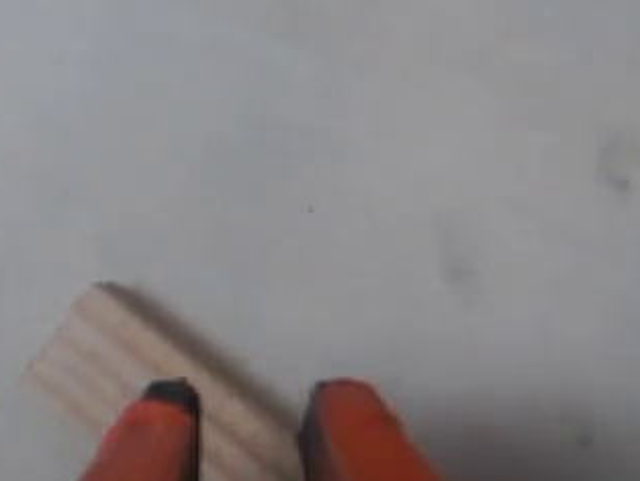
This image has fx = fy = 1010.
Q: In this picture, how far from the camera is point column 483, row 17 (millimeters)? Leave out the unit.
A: 149
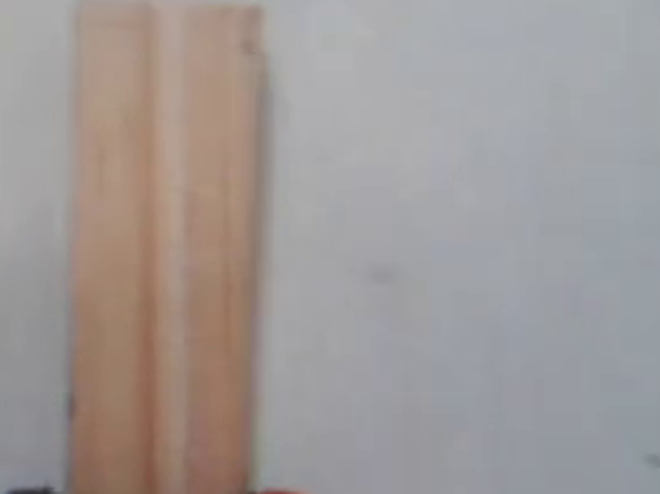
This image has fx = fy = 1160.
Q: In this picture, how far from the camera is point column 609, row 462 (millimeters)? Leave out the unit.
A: 121
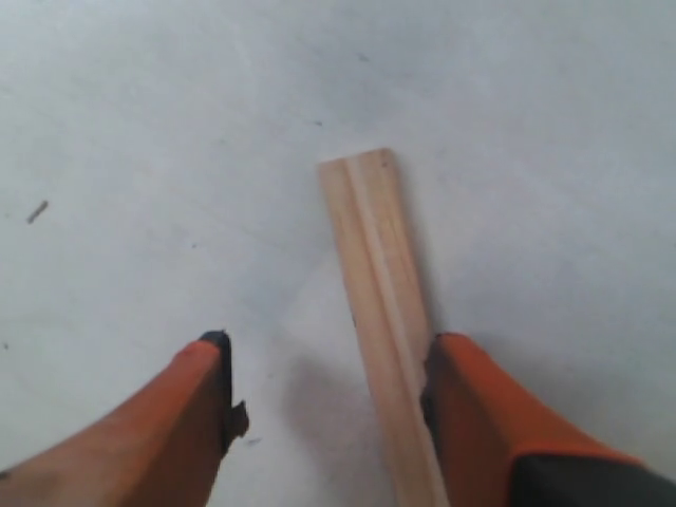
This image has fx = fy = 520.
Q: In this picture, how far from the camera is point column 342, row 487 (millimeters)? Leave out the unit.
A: 142
